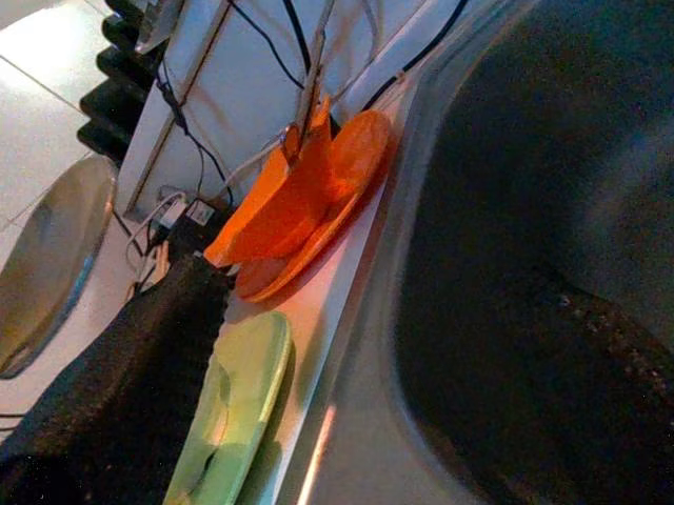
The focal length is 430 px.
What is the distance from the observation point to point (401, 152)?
0.313 meters

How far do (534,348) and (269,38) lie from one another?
45.9cm

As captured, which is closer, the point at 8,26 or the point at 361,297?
the point at 361,297

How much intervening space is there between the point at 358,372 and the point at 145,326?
12.8 cm

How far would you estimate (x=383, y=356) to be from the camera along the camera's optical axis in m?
0.181

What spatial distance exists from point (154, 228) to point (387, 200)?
587mm

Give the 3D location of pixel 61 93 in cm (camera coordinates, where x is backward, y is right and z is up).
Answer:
(-83.5, -55.6, 32.2)

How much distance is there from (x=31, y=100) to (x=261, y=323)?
813 millimetres

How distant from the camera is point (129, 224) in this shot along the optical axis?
32.02 inches

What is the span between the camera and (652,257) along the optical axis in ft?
0.952

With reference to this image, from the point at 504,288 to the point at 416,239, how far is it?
146 millimetres

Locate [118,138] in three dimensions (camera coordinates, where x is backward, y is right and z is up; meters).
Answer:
(-0.706, -0.372, 0.194)

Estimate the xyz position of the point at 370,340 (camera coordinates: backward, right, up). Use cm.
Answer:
(-19.3, 1.5, -4.1)

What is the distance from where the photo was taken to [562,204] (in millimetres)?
326

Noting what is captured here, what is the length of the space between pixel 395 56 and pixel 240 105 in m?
0.212

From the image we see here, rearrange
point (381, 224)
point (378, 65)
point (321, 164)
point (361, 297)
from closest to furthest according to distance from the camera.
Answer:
point (361, 297)
point (381, 224)
point (321, 164)
point (378, 65)

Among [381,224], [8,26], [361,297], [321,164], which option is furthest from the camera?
[8,26]

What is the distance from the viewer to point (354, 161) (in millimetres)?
372

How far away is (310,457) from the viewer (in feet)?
0.566

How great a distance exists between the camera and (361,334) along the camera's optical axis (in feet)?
0.659

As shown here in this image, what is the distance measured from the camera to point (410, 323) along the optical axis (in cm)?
19.9

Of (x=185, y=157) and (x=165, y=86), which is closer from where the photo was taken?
(x=165, y=86)

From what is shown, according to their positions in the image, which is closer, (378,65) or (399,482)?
(399,482)
